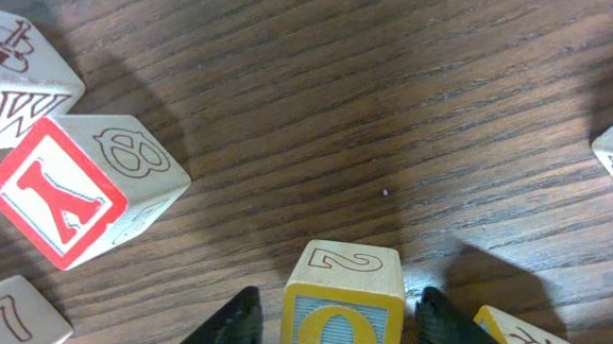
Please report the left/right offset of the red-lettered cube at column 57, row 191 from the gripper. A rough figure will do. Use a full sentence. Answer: The TCP must translate sideways to align with the red-lettered cube at column 57, row 191, by 0.07 m left.
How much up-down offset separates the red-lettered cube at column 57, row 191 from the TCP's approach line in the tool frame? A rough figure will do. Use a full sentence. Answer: In the wrist view, the vertical jog that puts the tool tip in line with the red-lettered cube at column 57, row 191 is 0.03 m up.
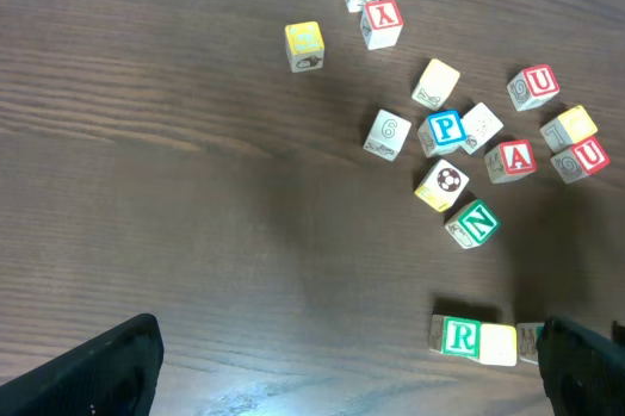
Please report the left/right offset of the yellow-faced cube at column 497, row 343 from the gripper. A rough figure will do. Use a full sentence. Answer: The TCP must translate sideways to align with the yellow-faced cube at column 497, row 343, by 0.12 m right.
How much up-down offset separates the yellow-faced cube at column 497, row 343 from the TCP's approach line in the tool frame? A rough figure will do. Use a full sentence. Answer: In the wrist view, the vertical jog that puts the tool tip in line with the yellow-faced cube at column 497, row 343 is 0.16 m down.
